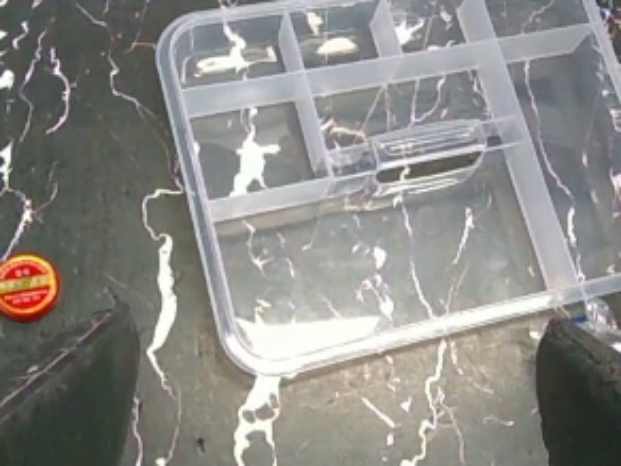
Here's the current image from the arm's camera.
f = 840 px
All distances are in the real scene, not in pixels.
Length of the straight line joining the spot at (x=564, y=5) and the spot at (x=222, y=77)?
16.6 centimeters
What's the camera's distance to the spot at (x=392, y=281)?
35.9 centimeters
How much distance lies between the spot at (x=392, y=281) and the spot at (x=49, y=190), point to point?
14.9 centimeters
What's the depth of the spot at (x=564, y=5) in this frame?
39.2 centimeters
distance camera the spot at (x=49, y=190)
35.1 centimeters
is the camera less than 20 centimeters away from the spot at (x=347, y=205)
Reply YES or NO.
NO
How much is the distance from the spot at (x=169, y=433) to the spot at (x=183, y=320)?
4.5 centimeters
How far into the scene is the spot at (x=222, y=77), counting from the camera?
37.0 centimeters
